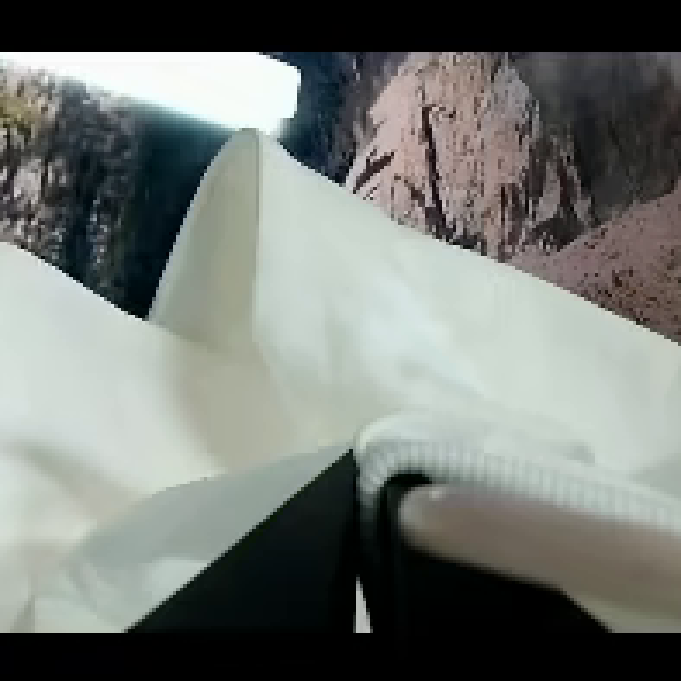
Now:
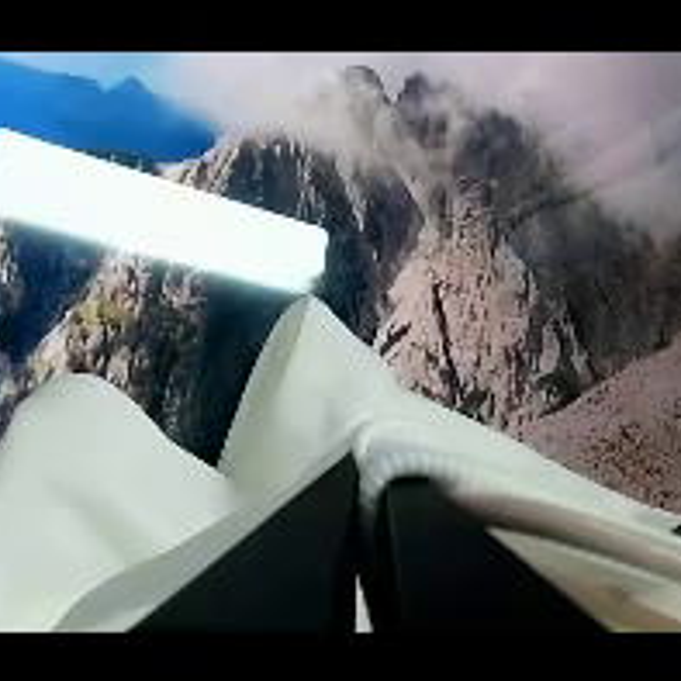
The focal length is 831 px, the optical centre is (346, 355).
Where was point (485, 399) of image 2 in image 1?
[475, 245]
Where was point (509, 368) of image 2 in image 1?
[504, 210]
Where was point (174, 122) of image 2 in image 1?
out of view
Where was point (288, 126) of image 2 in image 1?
out of view
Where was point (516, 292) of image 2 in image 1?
[518, 123]
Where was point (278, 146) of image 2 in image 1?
out of view
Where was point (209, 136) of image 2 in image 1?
out of view
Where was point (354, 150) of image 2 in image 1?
out of view
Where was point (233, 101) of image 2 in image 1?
out of view
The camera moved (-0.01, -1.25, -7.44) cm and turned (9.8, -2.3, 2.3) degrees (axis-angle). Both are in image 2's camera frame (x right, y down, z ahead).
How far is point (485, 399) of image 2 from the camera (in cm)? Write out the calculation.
Same point in image 1: (475, 245)
Lens distortion: small
With the camera's turn undone = (475, 245) rotated by (-9.8, 2.3, -2.3) degrees = (507, 382)
Shift in x = 507 − 485 = 22 px
Pixels from centre = 507 − 346 = 161 px
Depth = (focal length × move right − pixels from centre × move ahead) / shift = (831 × (-0.01) − 161 × (-7.44)) / 22 = (-8.31 − (-1197.84)) / 22 = 1189.53 / 22 = 54.1 cm
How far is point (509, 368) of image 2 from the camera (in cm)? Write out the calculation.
Same point in image 1: (504, 210)
Lens distortion: small
With the camera's turn undone = (504, 210) rotated by (-9.8, 2.3, -2.3) degrees = (533, 346)
Shift in x = 533 − 509 = 24 px
Pixels from centre = 533 − 346 = 187 px
Depth = (focal length × move right − pixels from centre × move ahead) / shift = (831 × (-0.01) − 187 × (-7.44)) / 24 = (-8.31 − (-1391.28)) / 24 = 1382.97 / 24 = 57.6 cm
